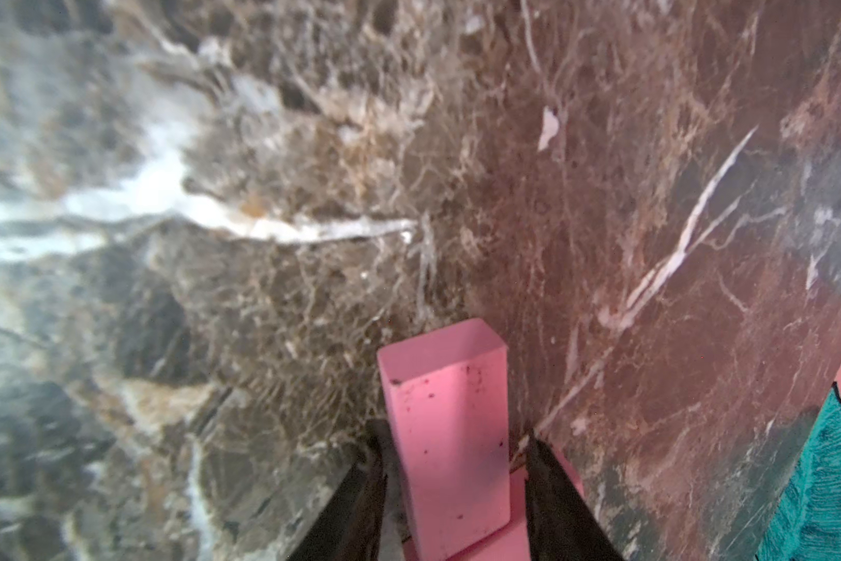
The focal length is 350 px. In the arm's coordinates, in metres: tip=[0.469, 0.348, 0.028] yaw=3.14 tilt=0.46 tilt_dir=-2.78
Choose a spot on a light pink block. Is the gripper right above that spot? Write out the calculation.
Light pink block: at (446, 424)
Spot straight below the gripper: (453, 457)
Offset right in the picture: about -0.008 m
Offset up in the picture: about 0.023 m
Picture right, in the arm's axes = (cos(yaw), sin(yaw)) = (cos(3.14), sin(3.14)) = (-1.000, 0.002)
Picture up, in the arm's axes = (-sin(yaw), cos(yaw)) = (-0.002, -1.000)
Move = offset right * picture right + offset up * picture up = -0.008 * (-1.000, 0.002) + 0.023 * (-0.002, -1.000) = (0.008, -0.023) m
Goal = tip + move = (0.469, 0.348) + (0.008, -0.023) = (0.477, 0.325) m
Distance to move = sqrt(0.008^2 + (-0.023)^2) = 0.024 m
Lined up (within 0.02 m)? 0.024 >= 0.02, so no
